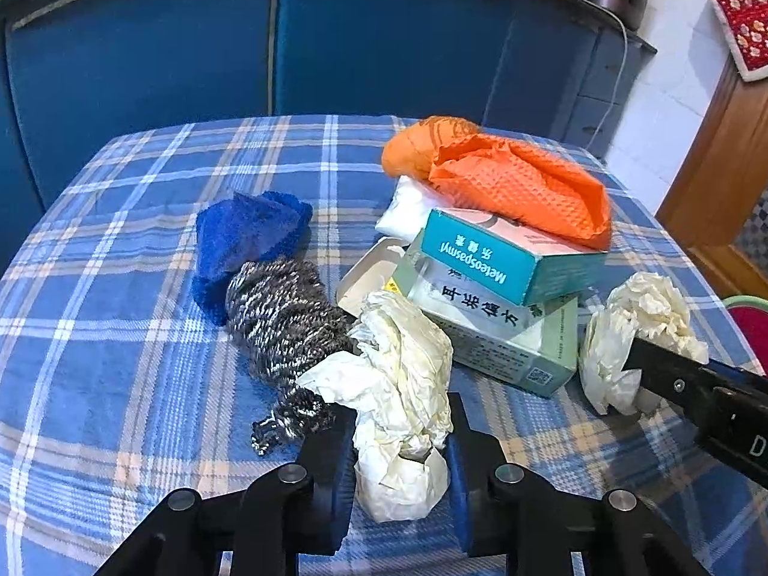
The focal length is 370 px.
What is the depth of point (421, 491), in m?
0.084
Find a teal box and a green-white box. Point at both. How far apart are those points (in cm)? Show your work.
Teal box: at (528, 266), depth ≈ 11.4 cm
Green-white box: at (525, 347), depth ≈ 14.0 cm
Difference across the image ≈ 3.0 cm
Depth difference = 14.0 - 11.4 = 2.6 cm
Straight-line distance = √(difference across the image² + depth difference²) = √(3.0² + 2.6²) = 4.0 cm
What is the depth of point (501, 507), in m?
0.069
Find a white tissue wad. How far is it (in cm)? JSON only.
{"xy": [398, 379], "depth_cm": 9.2}
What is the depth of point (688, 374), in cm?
10.7
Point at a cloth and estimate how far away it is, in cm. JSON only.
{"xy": [100, 395], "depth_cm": 12.0}
